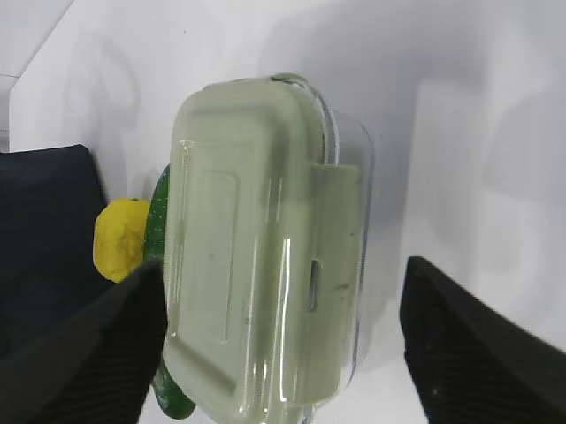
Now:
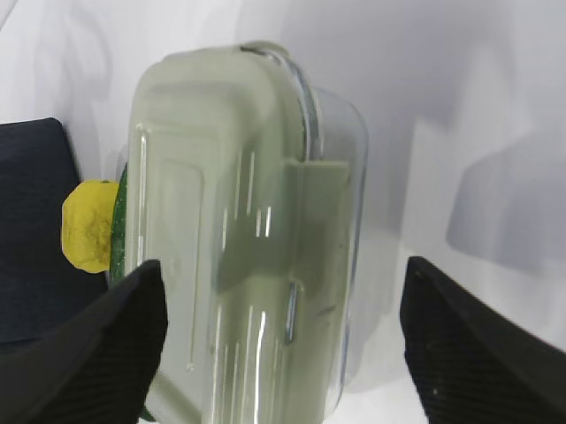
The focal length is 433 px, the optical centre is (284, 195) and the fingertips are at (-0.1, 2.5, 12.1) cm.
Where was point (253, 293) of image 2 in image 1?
[281, 268]
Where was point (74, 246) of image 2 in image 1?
[105, 259]
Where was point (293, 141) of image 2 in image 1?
[314, 149]
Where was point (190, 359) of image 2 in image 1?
[225, 336]
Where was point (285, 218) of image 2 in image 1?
[308, 210]
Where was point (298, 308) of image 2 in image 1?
[318, 282]
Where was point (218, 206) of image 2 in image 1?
[252, 205]
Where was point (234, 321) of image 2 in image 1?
[266, 294]
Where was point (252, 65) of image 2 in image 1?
[282, 91]
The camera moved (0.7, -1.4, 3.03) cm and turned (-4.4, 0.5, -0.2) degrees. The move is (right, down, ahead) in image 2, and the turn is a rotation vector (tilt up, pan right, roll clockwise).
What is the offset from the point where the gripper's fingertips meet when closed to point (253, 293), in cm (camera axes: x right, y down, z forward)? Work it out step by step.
Same point in image 1: (281, 268)
Lens distortion: small
With the camera's turn undone = (281, 268) rotated by (4.4, -0.5, 0.2) degrees = (277, 234)
Parallax in y = 234 - 293 = -59 px
Pixels from centre = 234 - 195 = 39 px
Depth = (focal length × move down - pixels from centre × move ahead) / parallax = (433 × (-1.4) - 39 × 3.03) / (-59) = (-606.2 - 118.17) / (-59) = -724.37 / (-59) = 12.3 cm
Right of the camera = (x - centre x) × depth / focal length = (253 - 284) × 12.3 / 433 = -0.9 cm
Down from the camera = (y - centre y) × depth / focal length = (293 - 195) × 12.3 / 433 = 2.8 cm
From the fingertips = (right, down, depth) - fingertips = (-0.9, 2.8, 12.3) - (-0.1, 2.5, 12.1) = (-0.8, 0.3, 0.2) cm
If I closed now, would that point be between the fingertips? yes
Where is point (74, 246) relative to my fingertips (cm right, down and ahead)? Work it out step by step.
Same point in image 1: (105, 259)
Lens distortion: small
With the camera's turn undone = (105, 259) rotated by (4.4, -0.5, 0.2) degrees = (102, 225)
Parallax in x = 102 - 74 = 28 px
Pixels from centre = 102 - 284 = -182 px
Depth = (focal length × move right - pixels from centre × move ahead) / parallax = (433 × 0.7 - (-182) × 3.03) / 28 = (303.1 - (-551.46)) / 28 = 854.56 / 28 = 30.5 cm
Right of the camera = (x - centre x) × depth / focal length = (74 - 284) × 30.5 / 433 = -14.8 cm
Down from the camera = (y - centre y) × depth / focal length = (246 - 195) × 30.5 / 433 = 3.6 cm
From the fingertips = (right, down, depth) - fingertips = (-14.8, 3.6, 30.5) - (-0.1, 2.5, 12.1) = (-14.7, 1.1, 18.4) cm
If I closed now, would that point be between the fingertips? no
